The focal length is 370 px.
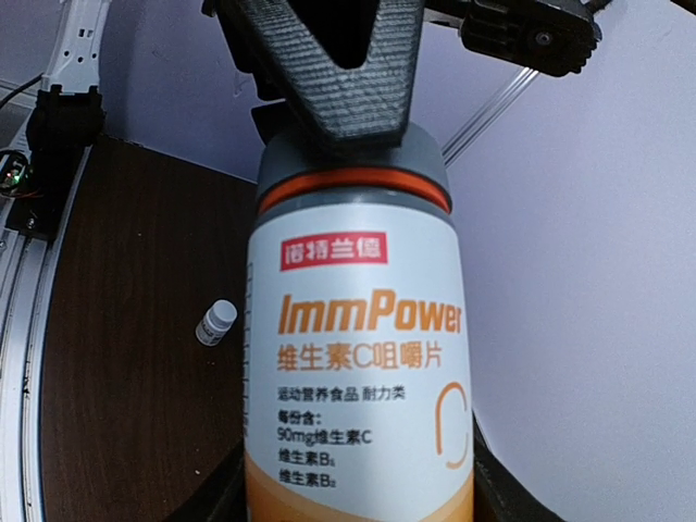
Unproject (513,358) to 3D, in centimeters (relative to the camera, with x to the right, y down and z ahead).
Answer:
(31.8, 19.8, 66.7)

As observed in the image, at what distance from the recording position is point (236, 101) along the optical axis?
601 mm

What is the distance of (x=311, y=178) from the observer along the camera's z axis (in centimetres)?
7.3

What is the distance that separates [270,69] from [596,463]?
743 mm

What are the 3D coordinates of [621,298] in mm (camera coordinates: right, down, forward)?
(480, 72, 538)

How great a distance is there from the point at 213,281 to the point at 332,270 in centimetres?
45.6

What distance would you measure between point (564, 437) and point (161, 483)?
2.120 feet

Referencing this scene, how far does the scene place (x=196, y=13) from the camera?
44.9cm

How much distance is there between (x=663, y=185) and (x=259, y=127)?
71.2 centimetres

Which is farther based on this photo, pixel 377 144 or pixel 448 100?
pixel 448 100

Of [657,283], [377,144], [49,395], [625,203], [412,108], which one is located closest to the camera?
[377,144]

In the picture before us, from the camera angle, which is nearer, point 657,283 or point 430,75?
point 657,283

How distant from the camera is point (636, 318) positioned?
1.670 ft

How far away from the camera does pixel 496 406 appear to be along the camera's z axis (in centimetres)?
66.5

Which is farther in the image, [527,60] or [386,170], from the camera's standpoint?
[527,60]

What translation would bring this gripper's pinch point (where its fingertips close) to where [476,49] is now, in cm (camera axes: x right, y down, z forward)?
(5.0, -14.3, 4.1)

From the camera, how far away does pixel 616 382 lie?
0.511 m

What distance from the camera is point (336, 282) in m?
0.064

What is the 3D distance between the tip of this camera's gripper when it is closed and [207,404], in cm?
33.0

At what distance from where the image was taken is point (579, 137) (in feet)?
2.114

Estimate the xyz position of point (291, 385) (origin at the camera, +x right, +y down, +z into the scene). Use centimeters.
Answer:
(-1.1, 2.2, 6.1)

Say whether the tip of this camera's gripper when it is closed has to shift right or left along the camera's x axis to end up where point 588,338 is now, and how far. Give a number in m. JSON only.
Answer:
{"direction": "right", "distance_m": 0.427}

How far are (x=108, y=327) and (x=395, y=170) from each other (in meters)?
0.390

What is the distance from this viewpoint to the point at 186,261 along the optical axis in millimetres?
468

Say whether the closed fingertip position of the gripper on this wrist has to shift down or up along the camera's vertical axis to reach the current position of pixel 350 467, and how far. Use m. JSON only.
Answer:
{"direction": "up", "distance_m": 0.020}

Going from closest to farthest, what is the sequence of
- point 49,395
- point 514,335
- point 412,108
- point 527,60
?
point 527,60 → point 49,395 → point 514,335 → point 412,108
